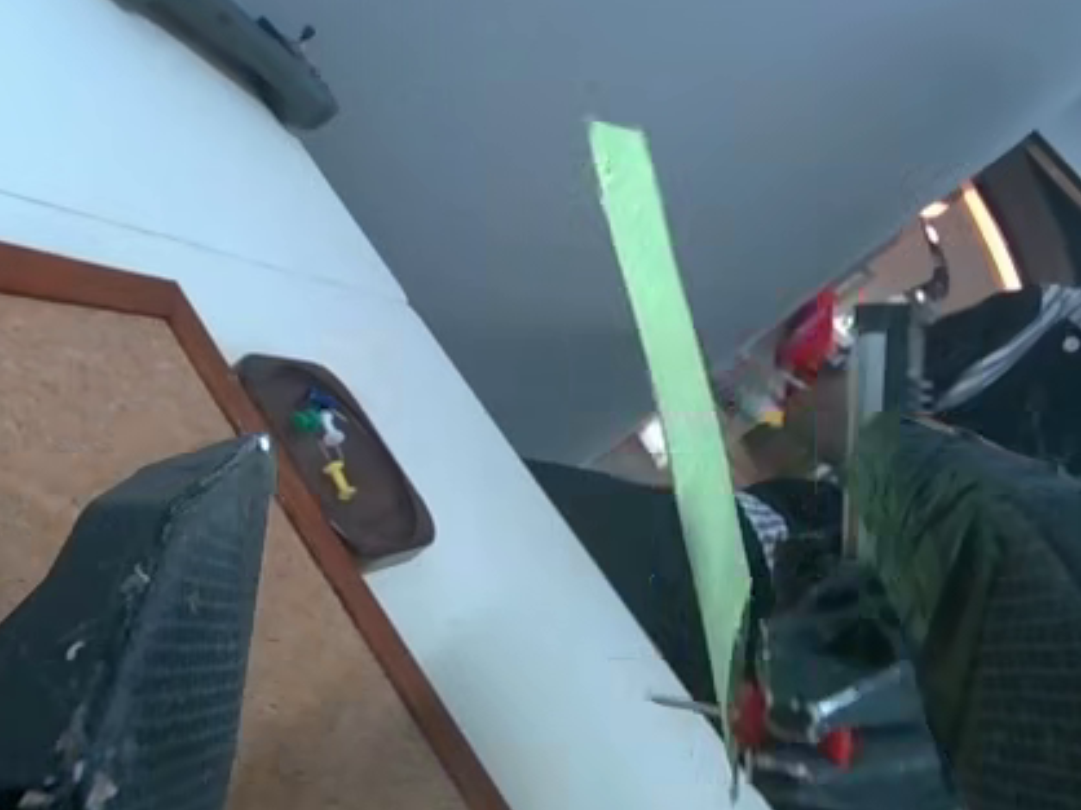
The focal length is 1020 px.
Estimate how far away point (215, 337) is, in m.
0.39
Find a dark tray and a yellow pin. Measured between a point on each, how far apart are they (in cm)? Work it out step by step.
Dark tray: pixel (396, 529), depth ≈ 39.2 cm
Yellow pin: pixel (340, 482), depth ≈ 37.0 cm
Offset in the image plane ≈ 2.8 cm
Depth offset = 39.2 - 37.0 = 2.2 cm
Straight-line distance = √(offset in the image plane² + depth offset²) = √(2.8² + 2.2²) = 3.6 cm
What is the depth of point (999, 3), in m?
0.86
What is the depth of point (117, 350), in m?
0.29
